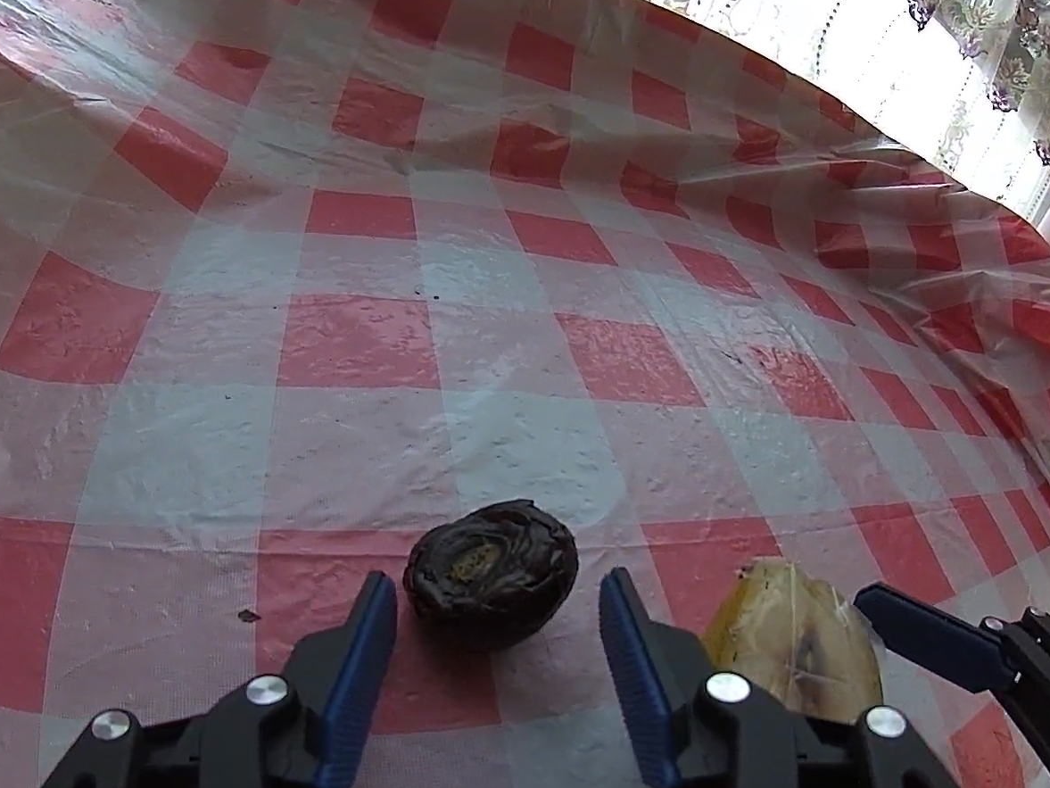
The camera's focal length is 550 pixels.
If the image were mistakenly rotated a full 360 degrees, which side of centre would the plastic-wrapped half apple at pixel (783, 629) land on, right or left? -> right
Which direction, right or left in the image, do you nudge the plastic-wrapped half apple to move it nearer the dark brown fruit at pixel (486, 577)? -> left
